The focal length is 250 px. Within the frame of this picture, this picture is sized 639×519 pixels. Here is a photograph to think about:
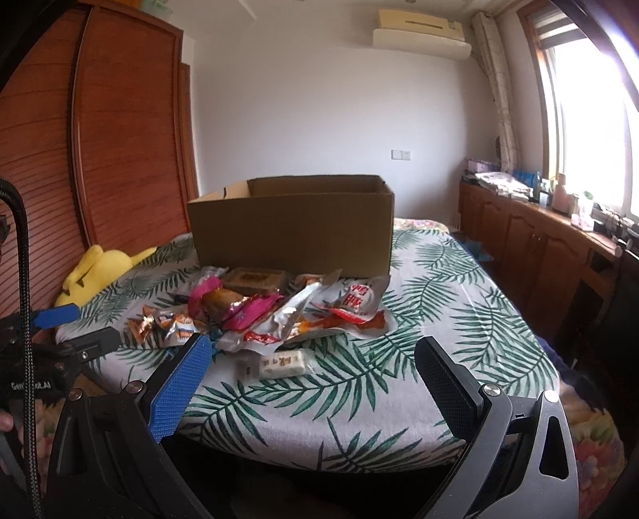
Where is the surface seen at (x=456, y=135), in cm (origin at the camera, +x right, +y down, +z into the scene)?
(128.3, -115.1, 170.6)

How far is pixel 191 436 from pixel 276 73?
93.80 inches

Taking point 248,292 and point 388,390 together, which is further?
point 248,292

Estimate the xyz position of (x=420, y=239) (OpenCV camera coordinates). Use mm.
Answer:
(221, -51, 472)

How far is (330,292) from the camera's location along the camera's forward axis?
32.0 centimetres

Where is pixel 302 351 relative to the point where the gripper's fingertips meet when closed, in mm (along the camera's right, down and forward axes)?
(-10, 39, 77)

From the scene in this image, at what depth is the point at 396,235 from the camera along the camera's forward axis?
49.5cm

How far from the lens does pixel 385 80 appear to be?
1.599 meters

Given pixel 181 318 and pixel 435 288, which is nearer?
pixel 181 318

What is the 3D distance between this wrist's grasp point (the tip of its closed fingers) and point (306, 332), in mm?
99

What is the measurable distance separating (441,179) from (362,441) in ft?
7.502

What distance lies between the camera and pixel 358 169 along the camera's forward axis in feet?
6.569

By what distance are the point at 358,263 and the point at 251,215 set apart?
0.160 metres

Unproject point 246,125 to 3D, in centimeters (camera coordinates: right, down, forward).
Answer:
(-60.2, -125.5, 191.8)

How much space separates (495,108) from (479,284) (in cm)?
240.0

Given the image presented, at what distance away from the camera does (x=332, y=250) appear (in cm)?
33.1

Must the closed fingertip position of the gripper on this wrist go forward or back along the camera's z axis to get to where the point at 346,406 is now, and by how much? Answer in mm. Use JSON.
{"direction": "forward", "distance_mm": 39}

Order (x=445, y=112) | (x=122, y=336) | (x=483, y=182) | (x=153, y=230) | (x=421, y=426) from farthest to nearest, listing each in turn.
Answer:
(x=445, y=112)
(x=483, y=182)
(x=153, y=230)
(x=122, y=336)
(x=421, y=426)

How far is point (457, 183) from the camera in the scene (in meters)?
1.900

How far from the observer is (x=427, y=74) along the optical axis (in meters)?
1.494

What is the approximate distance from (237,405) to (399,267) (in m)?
0.304

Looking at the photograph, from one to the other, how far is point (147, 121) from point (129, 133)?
0.153 meters

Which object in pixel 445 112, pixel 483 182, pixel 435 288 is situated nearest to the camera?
pixel 435 288

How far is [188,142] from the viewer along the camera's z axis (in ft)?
6.218

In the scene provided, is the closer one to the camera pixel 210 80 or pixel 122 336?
pixel 122 336

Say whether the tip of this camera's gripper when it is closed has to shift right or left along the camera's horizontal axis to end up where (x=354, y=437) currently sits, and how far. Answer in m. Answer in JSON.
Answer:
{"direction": "right", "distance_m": 0.028}

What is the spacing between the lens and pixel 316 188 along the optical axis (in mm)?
519
